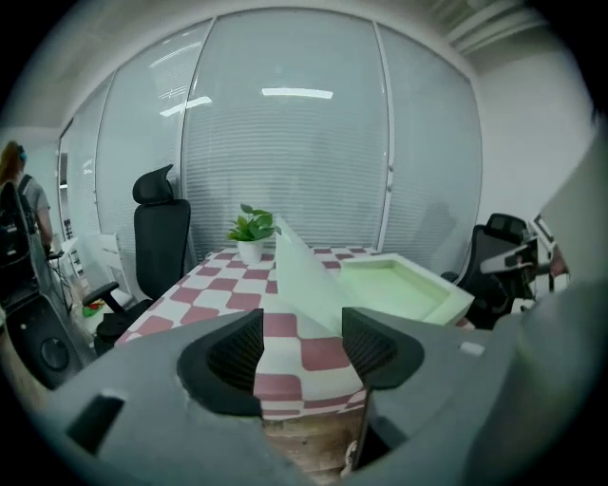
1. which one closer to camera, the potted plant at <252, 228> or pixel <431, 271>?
The potted plant at <252, 228>
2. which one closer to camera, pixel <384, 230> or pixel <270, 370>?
Pixel <270, 370>
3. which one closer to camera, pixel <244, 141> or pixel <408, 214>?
Pixel <244, 141>
